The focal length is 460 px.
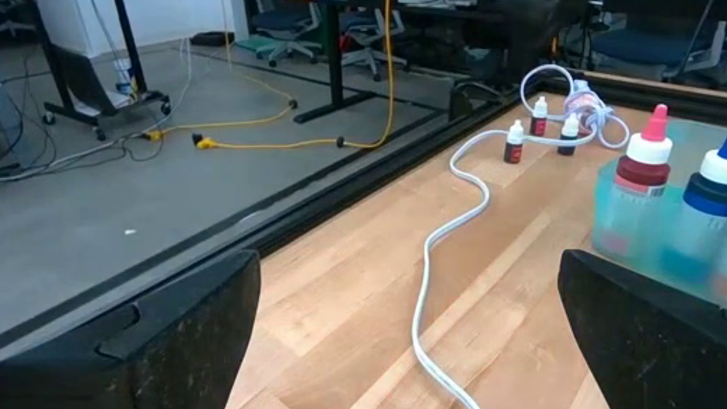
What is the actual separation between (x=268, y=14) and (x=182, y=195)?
8.240 ft

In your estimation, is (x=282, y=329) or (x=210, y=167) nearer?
(x=282, y=329)

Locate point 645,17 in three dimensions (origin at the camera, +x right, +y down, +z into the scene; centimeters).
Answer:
(64.2, -42.6, 100.3)

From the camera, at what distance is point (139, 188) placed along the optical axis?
2.146 meters

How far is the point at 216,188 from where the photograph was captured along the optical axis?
7.003ft

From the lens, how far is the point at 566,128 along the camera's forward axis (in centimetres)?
55.3

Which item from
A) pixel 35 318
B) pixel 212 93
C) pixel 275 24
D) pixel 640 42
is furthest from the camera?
pixel 275 24

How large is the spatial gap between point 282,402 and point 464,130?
0.421 m

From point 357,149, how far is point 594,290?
8.014ft

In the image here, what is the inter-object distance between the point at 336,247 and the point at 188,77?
3.826 m

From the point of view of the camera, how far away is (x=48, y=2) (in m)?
3.344

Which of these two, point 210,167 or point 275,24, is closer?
point 210,167

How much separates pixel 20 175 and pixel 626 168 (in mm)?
2701

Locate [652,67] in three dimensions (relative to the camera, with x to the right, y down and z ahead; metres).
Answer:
(1.555, -0.736, 2.379)

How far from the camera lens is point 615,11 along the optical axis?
1.000m

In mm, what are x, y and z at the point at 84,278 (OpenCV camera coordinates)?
(-966, 255, 1584)

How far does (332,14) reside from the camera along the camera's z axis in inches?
109.43

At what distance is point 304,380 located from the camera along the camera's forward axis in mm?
277

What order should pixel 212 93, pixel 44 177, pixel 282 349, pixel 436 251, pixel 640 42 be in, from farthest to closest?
pixel 212 93 > pixel 640 42 > pixel 44 177 > pixel 436 251 > pixel 282 349

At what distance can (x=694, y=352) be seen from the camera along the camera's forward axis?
0.067 metres

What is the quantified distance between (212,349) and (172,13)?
4.955 m

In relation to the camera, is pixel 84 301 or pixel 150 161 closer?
pixel 84 301

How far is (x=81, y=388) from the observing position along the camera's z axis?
52 millimetres
